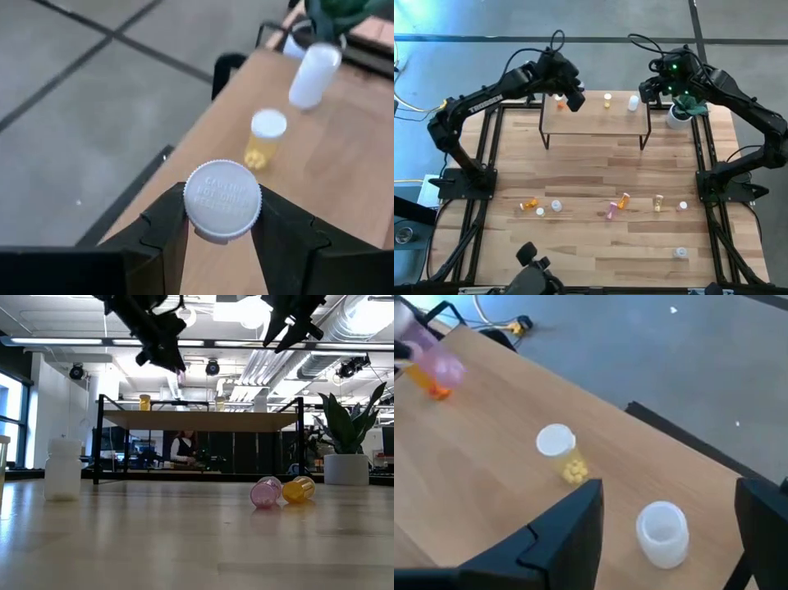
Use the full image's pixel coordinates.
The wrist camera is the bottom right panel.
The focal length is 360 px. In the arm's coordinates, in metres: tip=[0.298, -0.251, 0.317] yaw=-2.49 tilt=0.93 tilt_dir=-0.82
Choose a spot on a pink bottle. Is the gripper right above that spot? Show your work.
Pink bottle: at (438, 361)
Where the gripper would land: (690, 589)
Offset right in the image: about -0.170 m
Offset up in the image: about 0.141 m
Image right, in the arm's axes = (cos(yaw), sin(yaw)) = (cos(-2.49), sin(-2.49)) = (-0.795, -0.606)
Image up, in the arm's axes = (-sin(yaw), cos(yaw)) = (0.606, -0.795)
Move = offset right * image right + offset up * image up = -0.170 * (-0.795, -0.606) + 0.141 * (0.606, -0.795) = (0.221, -0.009) m
New position = tip + move = (0.298, -0.251) + (0.221, -0.009) = (0.519, -0.260) m
Distance to move = sqrt(0.221^2 + (-0.009)^2) = 0.221 m
Lined up (within 0.02 m)? 0.221 >= 0.02, so no
